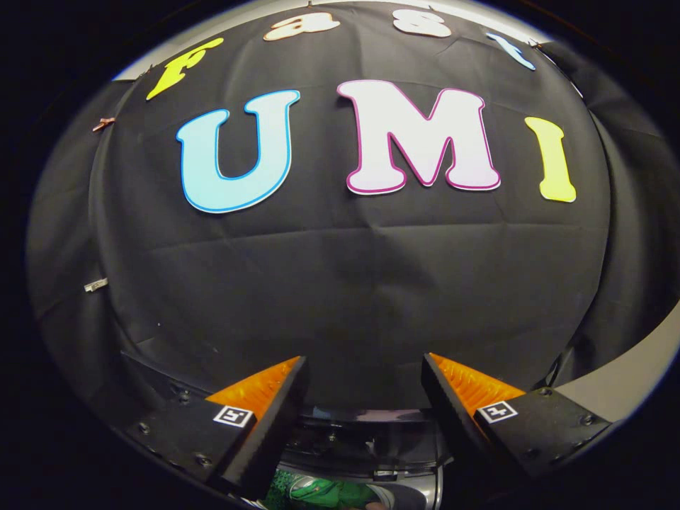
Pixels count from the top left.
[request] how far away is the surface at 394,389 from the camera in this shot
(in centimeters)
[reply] Around 53 cm.
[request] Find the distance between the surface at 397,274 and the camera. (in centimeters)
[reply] Around 47 cm.
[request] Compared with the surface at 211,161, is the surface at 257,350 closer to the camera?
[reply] Nope.
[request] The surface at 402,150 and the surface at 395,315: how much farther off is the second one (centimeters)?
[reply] Around 8 cm.
